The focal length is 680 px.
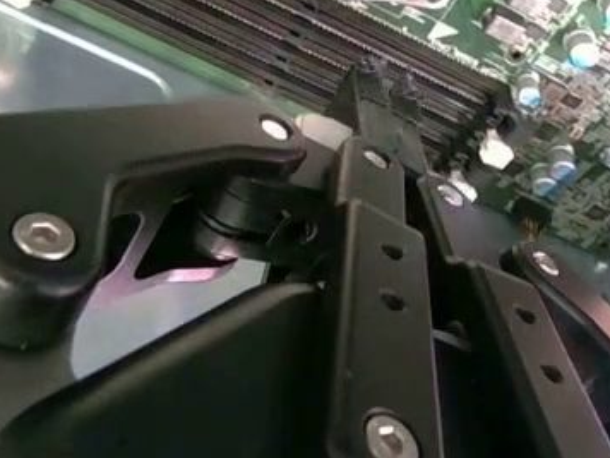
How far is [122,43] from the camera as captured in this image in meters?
0.213

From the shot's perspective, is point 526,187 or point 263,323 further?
point 526,187

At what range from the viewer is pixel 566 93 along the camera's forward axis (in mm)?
204

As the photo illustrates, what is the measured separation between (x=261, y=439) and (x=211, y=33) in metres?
0.161

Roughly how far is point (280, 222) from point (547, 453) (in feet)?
0.180

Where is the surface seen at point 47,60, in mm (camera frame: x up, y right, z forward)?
(50, -76, 198)

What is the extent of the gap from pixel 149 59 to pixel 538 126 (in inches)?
4.99

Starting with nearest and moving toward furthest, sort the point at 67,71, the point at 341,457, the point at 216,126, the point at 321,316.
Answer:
the point at 341,457 → the point at 321,316 → the point at 216,126 → the point at 67,71

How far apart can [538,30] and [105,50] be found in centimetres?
13.1

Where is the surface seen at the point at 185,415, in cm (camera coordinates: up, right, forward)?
(-1.7, -1.1, 6.6)

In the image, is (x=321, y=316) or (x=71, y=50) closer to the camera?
(x=321, y=316)

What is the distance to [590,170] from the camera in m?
0.226

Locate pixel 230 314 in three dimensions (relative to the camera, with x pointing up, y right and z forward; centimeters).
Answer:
(-1.0, -0.9, 8.0)

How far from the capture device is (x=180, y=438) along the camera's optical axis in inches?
2.52

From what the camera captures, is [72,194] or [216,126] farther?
[216,126]

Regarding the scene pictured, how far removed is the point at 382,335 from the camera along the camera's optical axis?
0.251 feet

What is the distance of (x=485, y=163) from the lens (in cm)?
20.6

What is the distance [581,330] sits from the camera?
0.106 meters

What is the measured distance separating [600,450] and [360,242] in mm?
36

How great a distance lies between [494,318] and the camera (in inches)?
3.55

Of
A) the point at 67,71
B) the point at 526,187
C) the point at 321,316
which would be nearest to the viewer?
the point at 321,316

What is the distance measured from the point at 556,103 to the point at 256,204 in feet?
0.446

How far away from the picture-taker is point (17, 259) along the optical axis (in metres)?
0.068
